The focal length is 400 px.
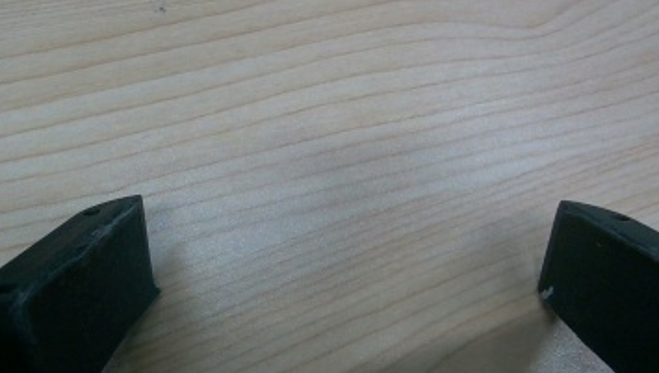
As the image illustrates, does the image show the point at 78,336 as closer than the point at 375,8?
Yes

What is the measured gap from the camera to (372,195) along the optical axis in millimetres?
128

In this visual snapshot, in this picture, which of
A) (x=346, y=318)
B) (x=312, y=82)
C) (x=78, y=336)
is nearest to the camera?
(x=78, y=336)

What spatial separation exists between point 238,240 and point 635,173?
13.3 centimetres

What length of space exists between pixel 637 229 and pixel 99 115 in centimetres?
14.7

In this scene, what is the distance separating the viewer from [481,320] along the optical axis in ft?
0.382

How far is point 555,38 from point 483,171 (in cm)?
6.5

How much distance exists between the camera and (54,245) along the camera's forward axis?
0.066 meters

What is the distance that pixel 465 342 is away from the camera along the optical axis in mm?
114

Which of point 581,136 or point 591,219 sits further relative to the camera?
point 581,136

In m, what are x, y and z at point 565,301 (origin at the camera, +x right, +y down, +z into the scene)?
(0.052, 0.026, 0.091)

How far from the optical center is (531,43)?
15.5cm

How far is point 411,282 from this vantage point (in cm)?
11.8

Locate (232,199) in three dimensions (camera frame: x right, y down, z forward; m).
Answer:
(-0.030, 0.004, 0.123)

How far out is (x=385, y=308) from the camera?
0.115 m

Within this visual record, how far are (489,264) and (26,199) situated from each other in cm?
14.2

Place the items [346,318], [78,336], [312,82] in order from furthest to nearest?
[312,82]
[346,318]
[78,336]

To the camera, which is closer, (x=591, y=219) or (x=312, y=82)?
(x=591, y=219)

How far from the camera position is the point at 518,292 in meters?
0.120

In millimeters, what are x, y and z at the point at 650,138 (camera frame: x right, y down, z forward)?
(111, -17, 145)

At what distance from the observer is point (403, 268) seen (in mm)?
120

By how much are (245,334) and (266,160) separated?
54 millimetres

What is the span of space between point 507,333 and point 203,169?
0.103 metres
